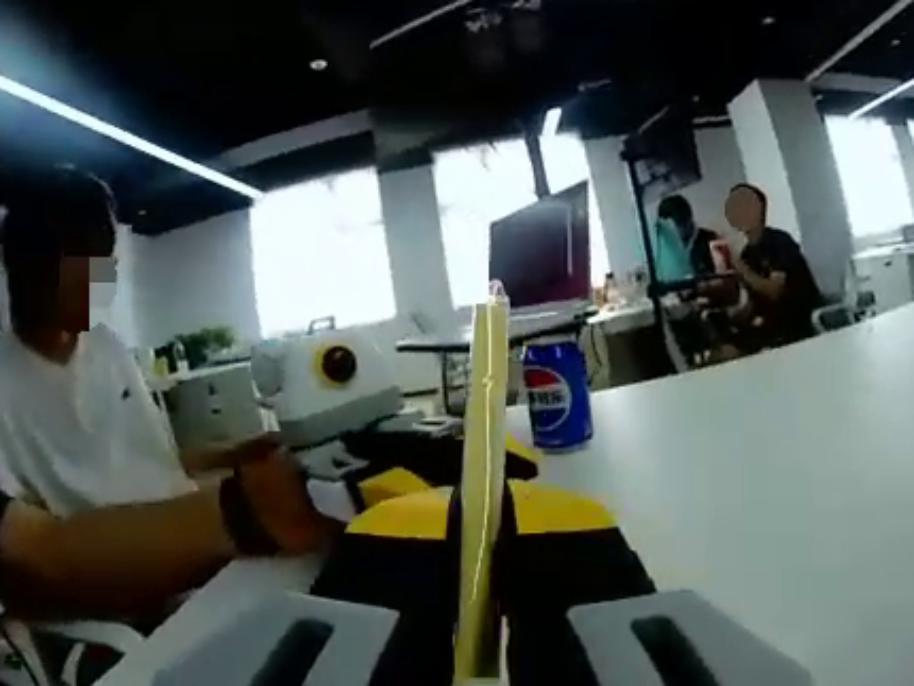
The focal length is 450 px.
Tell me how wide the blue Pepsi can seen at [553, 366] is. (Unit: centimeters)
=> 5.8 centimeters
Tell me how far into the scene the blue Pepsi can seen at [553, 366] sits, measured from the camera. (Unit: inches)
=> 16.5 inches
